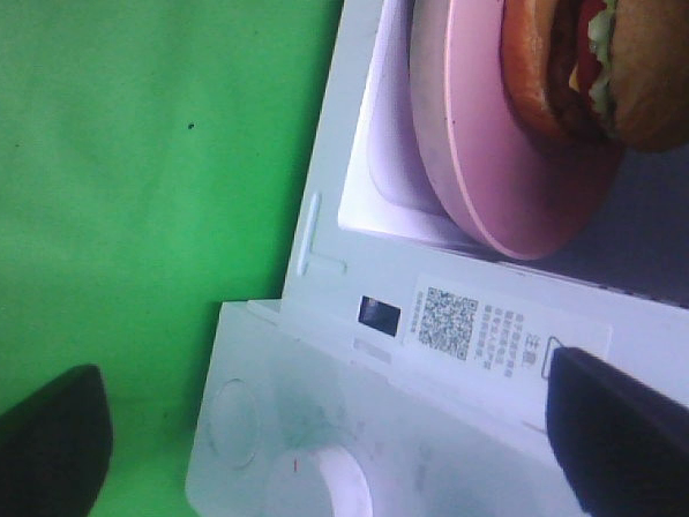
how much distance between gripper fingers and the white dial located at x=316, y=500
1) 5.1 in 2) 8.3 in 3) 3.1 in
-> 3) 3.1 in
